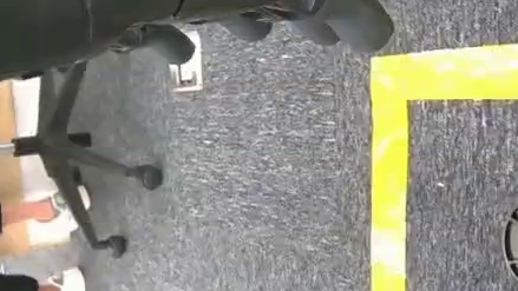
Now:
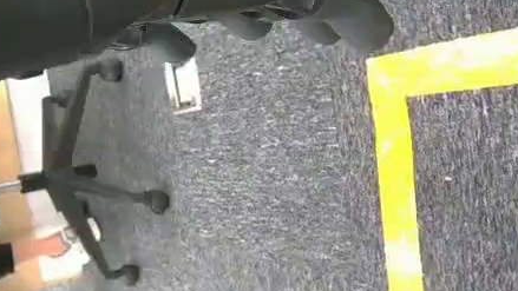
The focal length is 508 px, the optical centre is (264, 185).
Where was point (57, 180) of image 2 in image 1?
[50, 147]
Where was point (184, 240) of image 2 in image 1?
[173, 218]
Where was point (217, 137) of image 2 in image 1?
[215, 119]
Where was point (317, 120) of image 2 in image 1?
[317, 113]
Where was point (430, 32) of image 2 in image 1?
[437, 37]
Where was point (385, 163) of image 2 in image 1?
[380, 163]
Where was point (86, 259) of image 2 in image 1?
[74, 227]
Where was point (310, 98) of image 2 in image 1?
[312, 90]
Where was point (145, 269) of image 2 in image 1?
[133, 242]
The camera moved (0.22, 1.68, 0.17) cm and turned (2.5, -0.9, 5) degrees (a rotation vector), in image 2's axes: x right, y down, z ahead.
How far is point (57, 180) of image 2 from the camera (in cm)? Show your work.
Match in image 1: (50, 147)
Lens distortion: small
With the camera's turn undone = (50, 147) rotated by (-2.5, 0.9, -5) degrees = (58, 188)
Parallax in y = 188 − 180 = 8 px, too small to triangulate
Depth by eye ≈ 121.7 cm
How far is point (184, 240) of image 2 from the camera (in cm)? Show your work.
Match in image 1: (173, 218)
Lens distortion: small
With the camera's turn undone = (173, 218) rotated by (-2.5, 0.9, -5) degrees = (185, 248)
Parallax in y = 248 − 240 = 8 px, too small to triangulate
Depth by eye ≈ 108.9 cm
